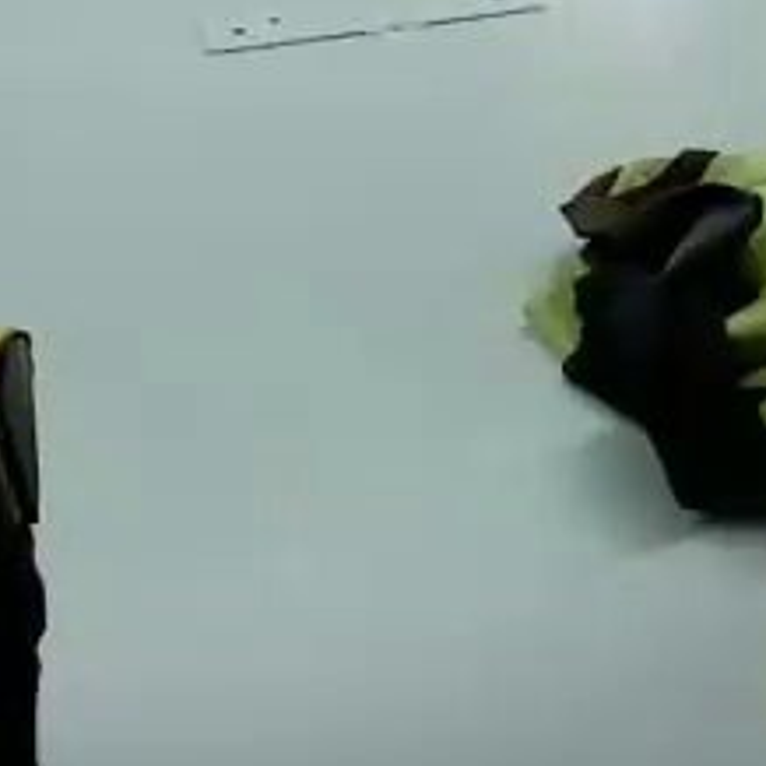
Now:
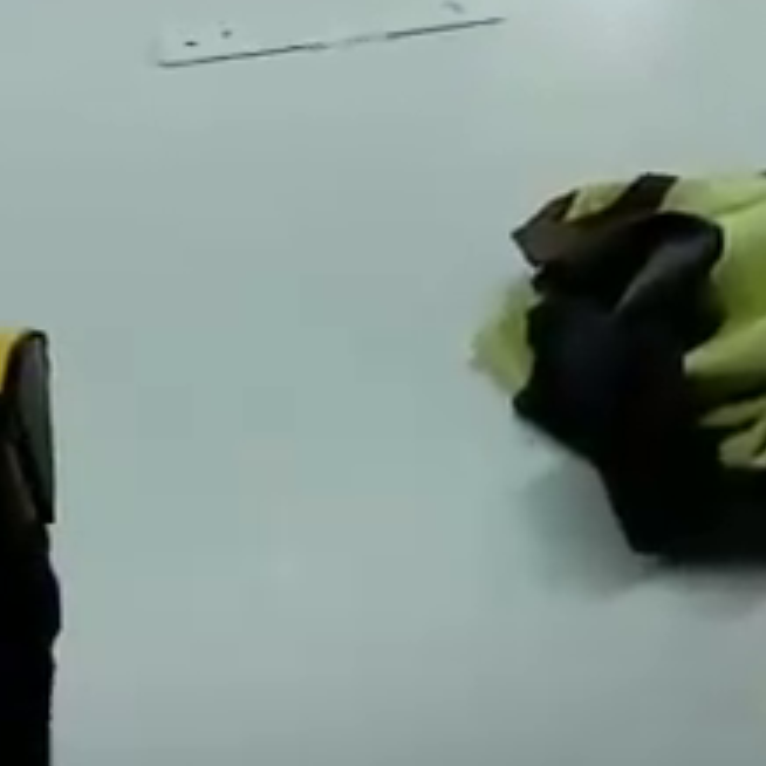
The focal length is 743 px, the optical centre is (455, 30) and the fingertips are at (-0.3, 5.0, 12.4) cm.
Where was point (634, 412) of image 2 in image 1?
[678, 374]
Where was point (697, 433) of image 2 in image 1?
[738, 394]
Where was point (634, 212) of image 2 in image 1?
[676, 185]
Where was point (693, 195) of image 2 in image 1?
[733, 168]
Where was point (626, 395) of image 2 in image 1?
[670, 358]
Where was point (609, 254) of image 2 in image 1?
[653, 226]
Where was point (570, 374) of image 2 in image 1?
[618, 339]
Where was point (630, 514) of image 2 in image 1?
[677, 472]
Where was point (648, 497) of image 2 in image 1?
[692, 456]
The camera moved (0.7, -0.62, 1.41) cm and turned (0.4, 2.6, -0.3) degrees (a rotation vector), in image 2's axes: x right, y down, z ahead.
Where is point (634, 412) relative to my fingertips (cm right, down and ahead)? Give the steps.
Match in image 1: (678, 374)
Lens distortion: too large to triangulate
Estimated depth ~ 22.2 cm
Right of the camera ~ 6.0 cm
Down from the camera ~ 12.9 cm
Offset = (right, down, depth) - fingertips = (6.0, 12.9, 22.2) - (-0.3, 5.0, 12.4) = (6.3, 7.9, 9.8) cm
Between the fingers? no
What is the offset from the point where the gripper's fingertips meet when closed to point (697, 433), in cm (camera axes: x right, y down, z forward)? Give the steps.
Match in image 1: (738, 394)
Lens distortion: too large to triangulate
Estimated depth ~ 21.7 cm
Right of the camera ~ 8.3 cm
Down from the camera ~ 13.8 cm
Offset = (right, down, depth) - fingertips = (8.3, 13.8, 21.7) - (-0.3, 5.0, 12.4) = (8.6, 8.8, 9.3) cm
Between the fingers? no
